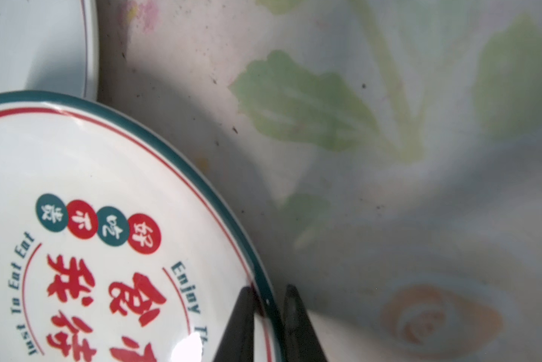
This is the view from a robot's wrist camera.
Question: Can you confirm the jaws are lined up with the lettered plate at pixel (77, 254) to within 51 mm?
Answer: no

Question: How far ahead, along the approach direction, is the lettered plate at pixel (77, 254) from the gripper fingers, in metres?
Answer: ~0.025 m

